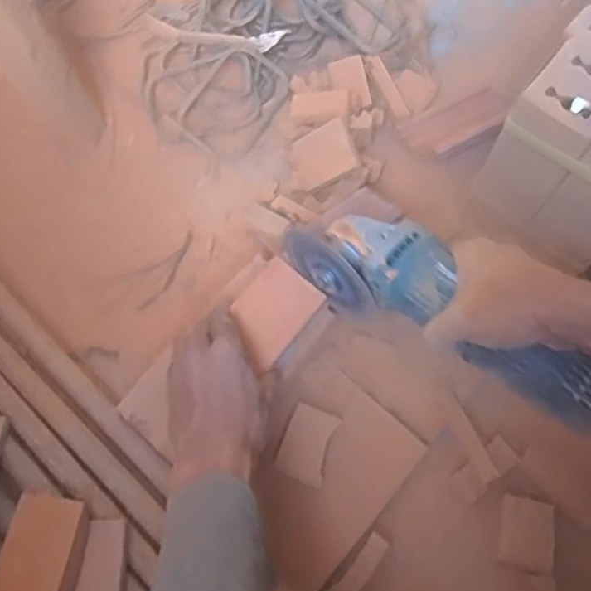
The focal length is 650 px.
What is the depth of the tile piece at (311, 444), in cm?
59.3
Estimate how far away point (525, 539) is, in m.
0.558
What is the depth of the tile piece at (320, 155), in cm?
69.0
